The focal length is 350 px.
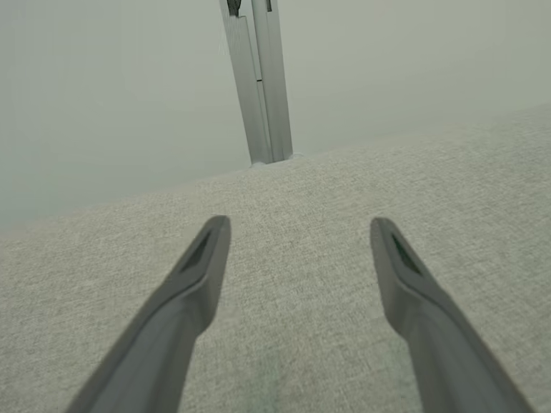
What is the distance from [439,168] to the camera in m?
0.236

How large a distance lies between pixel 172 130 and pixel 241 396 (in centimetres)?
49.4

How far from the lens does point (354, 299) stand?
0.145 metres

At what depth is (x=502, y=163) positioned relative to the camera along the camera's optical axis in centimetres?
23.0

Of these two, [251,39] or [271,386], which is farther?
[251,39]

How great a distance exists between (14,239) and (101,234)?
0.070m

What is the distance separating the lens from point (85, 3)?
0.446 metres

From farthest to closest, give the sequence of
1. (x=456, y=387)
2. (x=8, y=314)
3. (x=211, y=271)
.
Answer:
1. (x=8, y=314)
2. (x=211, y=271)
3. (x=456, y=387)

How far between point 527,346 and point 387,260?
7.3cm

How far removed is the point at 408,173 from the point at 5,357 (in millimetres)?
242

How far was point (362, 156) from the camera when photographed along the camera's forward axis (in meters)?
0.276

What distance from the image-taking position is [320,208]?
0.212 m

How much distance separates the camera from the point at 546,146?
9.65 inches

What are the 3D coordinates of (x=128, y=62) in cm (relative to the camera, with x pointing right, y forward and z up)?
(-20.6, 49.1, 20.2)

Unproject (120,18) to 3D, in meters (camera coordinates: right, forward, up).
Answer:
(-0.205, 0.464, 0.250)

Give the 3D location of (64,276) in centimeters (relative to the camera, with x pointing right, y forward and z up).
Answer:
(-11.4, 18.9, -3.8)

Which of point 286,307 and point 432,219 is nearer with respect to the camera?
point 286,307

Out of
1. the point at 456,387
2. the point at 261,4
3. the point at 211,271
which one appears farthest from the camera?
the point at 261,4

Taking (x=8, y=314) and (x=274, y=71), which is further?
(x=274, y=71)

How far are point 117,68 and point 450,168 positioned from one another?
458mm

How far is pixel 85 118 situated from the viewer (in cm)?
51.2

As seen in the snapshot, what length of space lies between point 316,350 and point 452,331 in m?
0.068

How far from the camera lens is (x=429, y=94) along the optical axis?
0.624 metres
